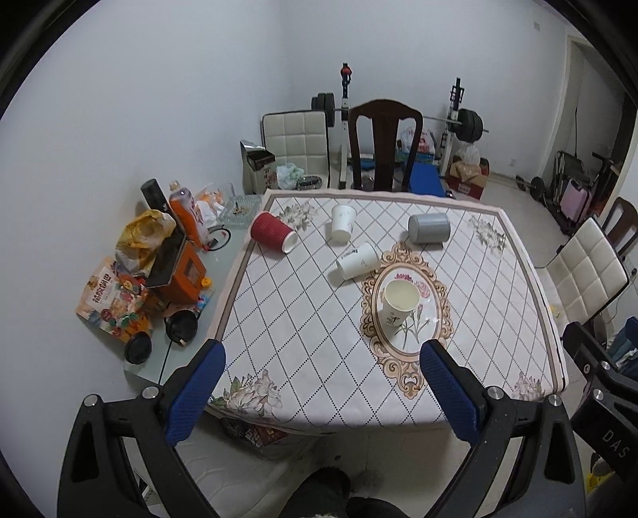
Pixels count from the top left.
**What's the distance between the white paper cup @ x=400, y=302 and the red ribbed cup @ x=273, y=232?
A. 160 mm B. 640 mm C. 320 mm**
C.

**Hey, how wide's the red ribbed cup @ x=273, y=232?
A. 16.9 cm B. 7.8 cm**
B.

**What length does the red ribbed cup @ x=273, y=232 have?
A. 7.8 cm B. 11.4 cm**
B.

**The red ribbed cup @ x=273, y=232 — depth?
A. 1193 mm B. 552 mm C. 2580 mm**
B.

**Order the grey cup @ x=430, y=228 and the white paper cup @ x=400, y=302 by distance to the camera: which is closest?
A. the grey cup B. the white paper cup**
B.

